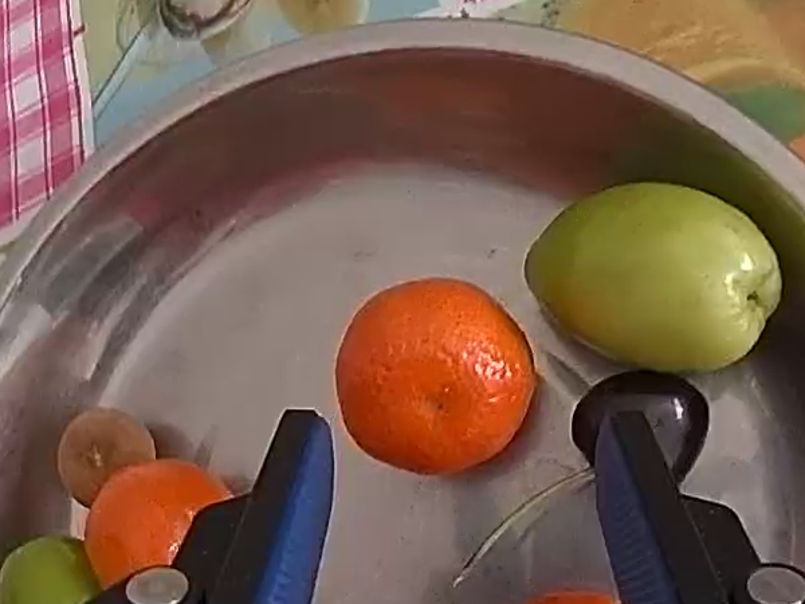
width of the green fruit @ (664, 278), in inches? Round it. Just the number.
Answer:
2
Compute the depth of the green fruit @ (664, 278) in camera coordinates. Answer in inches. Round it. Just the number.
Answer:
6
